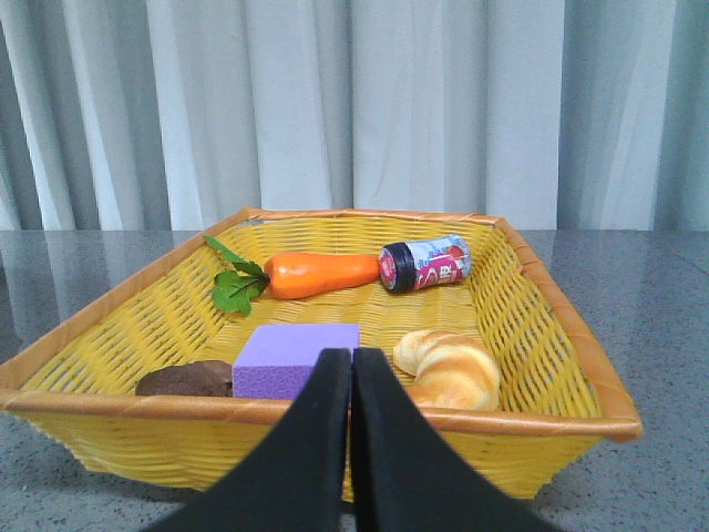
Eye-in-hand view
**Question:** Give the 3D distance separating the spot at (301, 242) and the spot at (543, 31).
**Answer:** 0.389 meters

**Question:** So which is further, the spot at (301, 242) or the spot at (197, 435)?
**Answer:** the spot at (301, 242)

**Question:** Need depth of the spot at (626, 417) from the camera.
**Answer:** 0.215 meters

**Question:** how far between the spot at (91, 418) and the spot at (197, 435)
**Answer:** 0.044 meters

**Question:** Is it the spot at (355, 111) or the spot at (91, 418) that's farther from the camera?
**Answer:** the spot at (355, 111)

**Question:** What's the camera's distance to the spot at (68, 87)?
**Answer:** 0.735 meters

